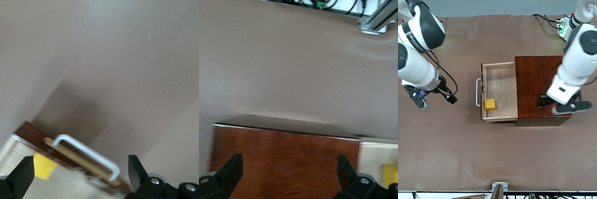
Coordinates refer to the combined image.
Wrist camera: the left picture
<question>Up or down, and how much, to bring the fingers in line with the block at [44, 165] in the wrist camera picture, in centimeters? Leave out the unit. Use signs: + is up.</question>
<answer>-10.0</answer>
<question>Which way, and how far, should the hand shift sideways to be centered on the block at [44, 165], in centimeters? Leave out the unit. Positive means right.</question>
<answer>-8.8</answer>
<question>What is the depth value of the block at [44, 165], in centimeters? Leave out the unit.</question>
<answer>34.0</answer>
